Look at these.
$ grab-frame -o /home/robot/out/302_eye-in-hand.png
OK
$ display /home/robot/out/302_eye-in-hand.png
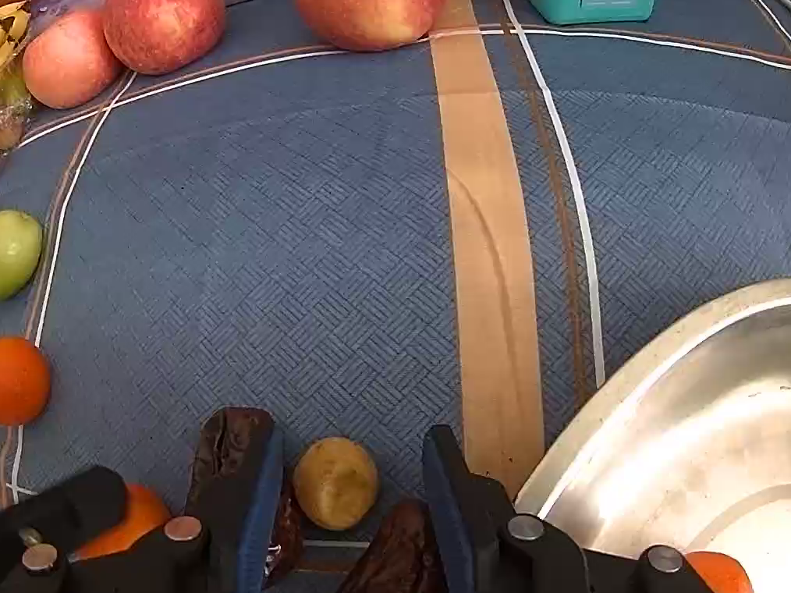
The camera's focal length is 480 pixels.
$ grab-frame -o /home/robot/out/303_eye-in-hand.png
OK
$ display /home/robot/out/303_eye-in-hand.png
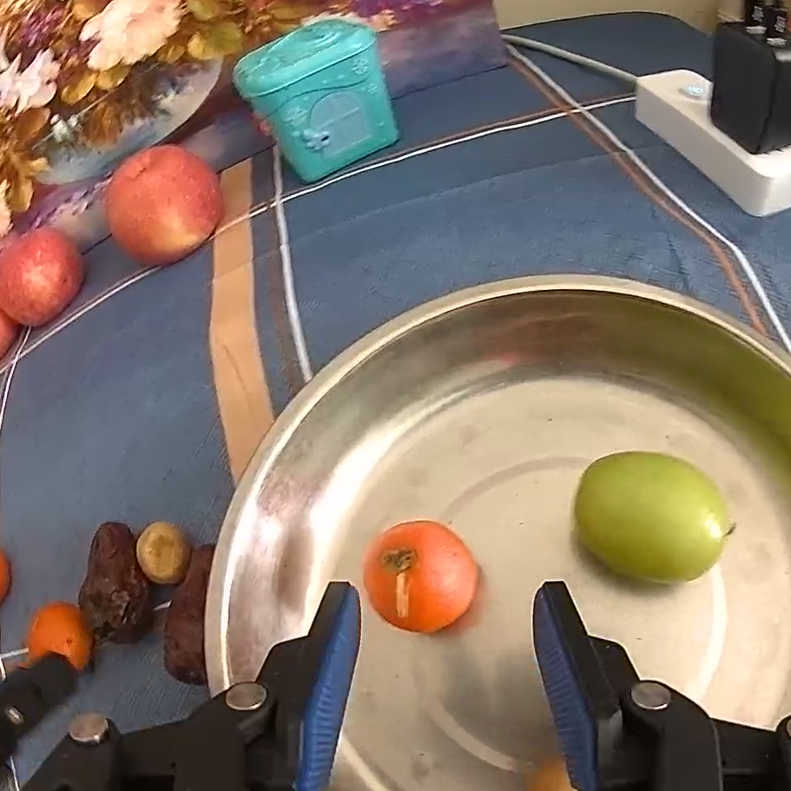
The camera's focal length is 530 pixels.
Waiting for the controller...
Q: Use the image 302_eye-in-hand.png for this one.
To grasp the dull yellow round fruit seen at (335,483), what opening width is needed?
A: 1.0 inches.
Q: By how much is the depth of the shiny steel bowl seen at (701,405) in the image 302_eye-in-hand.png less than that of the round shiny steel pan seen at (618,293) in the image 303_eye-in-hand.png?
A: 2.7 inches.
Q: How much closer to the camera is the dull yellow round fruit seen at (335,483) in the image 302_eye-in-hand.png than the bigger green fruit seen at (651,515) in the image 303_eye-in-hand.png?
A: 1.1 inches.
